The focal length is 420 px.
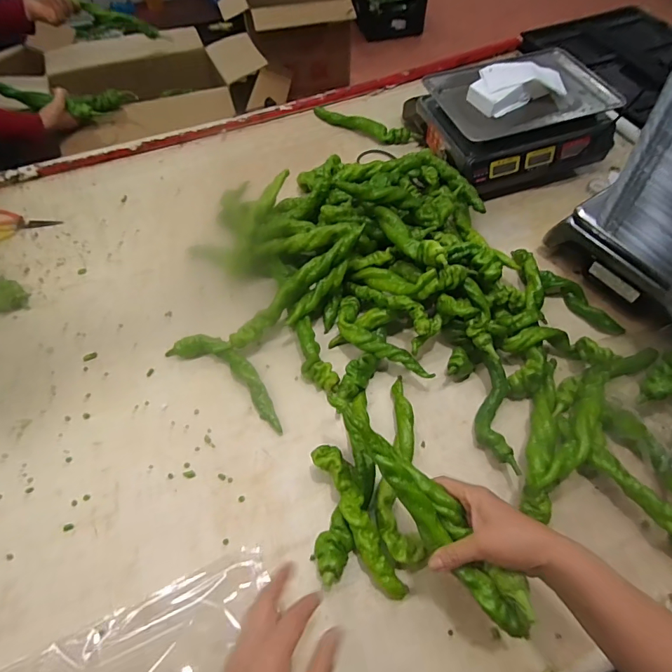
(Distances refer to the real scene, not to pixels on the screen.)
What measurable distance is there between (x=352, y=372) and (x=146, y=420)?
0.323m

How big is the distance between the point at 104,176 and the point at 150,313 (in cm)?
41.0

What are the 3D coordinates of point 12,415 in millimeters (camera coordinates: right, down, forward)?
(-497, 122, 654)

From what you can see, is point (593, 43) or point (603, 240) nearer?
point (603, 240)

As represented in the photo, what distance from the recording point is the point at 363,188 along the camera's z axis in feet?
2.200

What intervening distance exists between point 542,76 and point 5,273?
110.0 centimetres

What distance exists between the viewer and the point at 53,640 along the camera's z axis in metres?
0.503

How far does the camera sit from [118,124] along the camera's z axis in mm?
1126

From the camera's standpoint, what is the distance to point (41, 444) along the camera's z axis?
0.629 metres

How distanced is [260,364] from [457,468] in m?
0.341

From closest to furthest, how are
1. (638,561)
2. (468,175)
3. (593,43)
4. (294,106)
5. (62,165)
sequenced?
(638,561)
(468,175)
(62,165)
(294,106)
(593,43)

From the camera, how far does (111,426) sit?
2.117ft

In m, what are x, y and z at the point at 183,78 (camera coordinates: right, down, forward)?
(-0.502, -0.846, 1.398)

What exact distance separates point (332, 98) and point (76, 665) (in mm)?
1189

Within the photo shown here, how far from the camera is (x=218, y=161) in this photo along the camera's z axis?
983 mm

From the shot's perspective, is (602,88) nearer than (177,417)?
No

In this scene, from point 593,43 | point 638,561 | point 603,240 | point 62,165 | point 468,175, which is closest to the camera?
point 638,561

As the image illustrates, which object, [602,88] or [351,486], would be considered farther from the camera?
[602,88]

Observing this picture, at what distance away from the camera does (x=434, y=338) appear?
70.6 cm

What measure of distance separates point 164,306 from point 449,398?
0.520m

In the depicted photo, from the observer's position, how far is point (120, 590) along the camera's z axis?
533 millimetres

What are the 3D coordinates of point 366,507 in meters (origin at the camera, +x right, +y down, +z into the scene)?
(0.040, 0.224, 0.556)

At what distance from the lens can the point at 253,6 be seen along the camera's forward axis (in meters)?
2.049
